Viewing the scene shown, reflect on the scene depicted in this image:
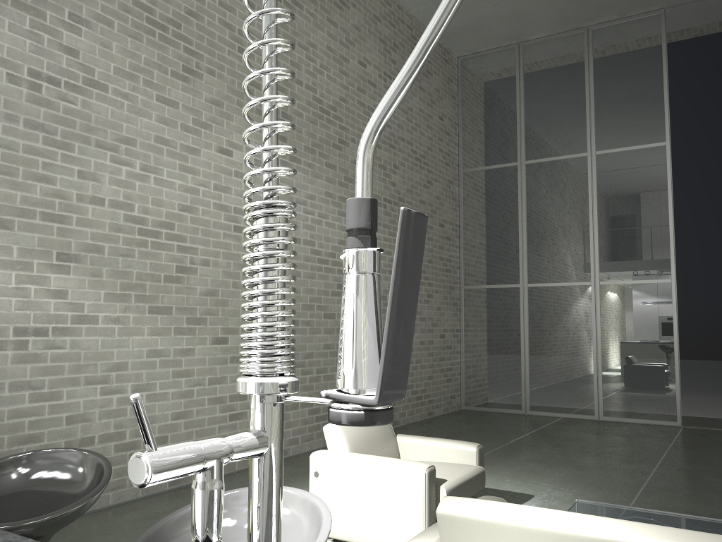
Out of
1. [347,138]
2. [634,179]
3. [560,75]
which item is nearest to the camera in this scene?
[347,138]

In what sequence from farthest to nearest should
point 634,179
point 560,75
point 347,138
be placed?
1. point 560,75
2. point 634,179
3. point 347,138

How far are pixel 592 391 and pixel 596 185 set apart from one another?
307 centimetres

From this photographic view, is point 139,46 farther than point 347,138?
No

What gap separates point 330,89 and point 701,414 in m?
7.63

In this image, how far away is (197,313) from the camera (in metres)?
5.44

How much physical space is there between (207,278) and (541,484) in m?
3.42

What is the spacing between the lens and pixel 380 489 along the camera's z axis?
3698 millimetres

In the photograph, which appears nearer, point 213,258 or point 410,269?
point 410,269

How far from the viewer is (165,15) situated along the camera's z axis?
5278 mm

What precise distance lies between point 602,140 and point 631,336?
2957mm

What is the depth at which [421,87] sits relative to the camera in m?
9.52

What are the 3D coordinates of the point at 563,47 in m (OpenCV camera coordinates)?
(3.19, -3.52, 9.88)

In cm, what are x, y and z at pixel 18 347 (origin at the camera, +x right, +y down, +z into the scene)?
(-224, 50, 409)

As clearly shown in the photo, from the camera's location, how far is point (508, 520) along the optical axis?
212 centimetres

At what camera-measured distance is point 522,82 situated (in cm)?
1016

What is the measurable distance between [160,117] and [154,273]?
130 cm

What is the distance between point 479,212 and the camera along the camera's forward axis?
10.4m

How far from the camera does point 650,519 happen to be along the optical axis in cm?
353

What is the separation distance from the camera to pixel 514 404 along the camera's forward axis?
983cm

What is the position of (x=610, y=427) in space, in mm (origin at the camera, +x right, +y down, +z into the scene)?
(3396, 2128, 8519)

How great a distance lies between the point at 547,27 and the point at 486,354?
5231mm
